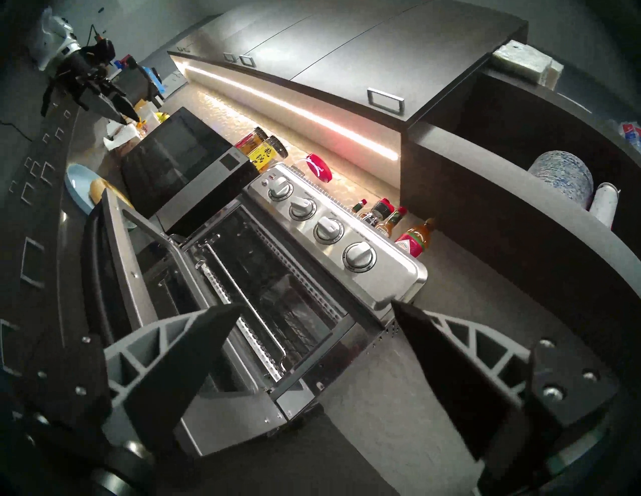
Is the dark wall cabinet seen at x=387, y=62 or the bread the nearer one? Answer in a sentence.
The dark wall cabinet seen at x=387, y=62 and the bread differ in depth, and the closer of them is the bread.
